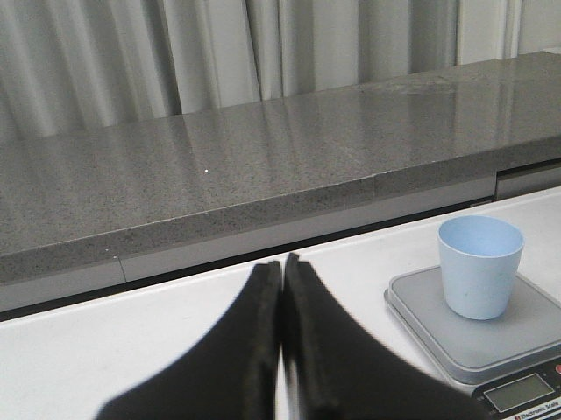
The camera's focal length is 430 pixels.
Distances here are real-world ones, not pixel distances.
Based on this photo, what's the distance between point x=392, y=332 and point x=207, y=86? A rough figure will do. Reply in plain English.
The straight-line distance between point x=392, y=332 and point x=207, y=86 is 87 centimeters.
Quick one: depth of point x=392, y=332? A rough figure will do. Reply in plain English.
From the lens, point x=392, y=332 is about 47 centimeters away.
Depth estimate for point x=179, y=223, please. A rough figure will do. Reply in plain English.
From where the picture was taken, point x=179, y=223 is about 58 centimeters away.
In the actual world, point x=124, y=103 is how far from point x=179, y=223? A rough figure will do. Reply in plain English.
Going straight from point x=124, y=103 to point x=179, y=223 covers 66 centimeters.
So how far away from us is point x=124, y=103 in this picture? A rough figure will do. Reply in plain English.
In this image, the depth of point x=124, y=103 is roughly 112 centimeters.
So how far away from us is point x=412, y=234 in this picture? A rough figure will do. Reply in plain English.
In this image, the depth of point x=412, y=234 is roughly 65 centimeters.
